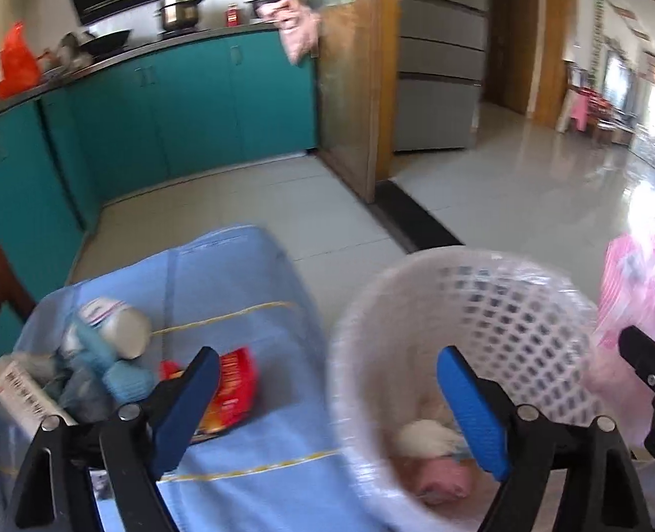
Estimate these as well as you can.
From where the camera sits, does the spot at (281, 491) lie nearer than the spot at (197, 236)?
yes
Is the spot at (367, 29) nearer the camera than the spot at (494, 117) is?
yes
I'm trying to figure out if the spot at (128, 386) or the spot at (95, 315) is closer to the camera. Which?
the spot at (128, 386)
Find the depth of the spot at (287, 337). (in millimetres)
about 269mm
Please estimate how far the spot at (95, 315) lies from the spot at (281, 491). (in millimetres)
about 239mm
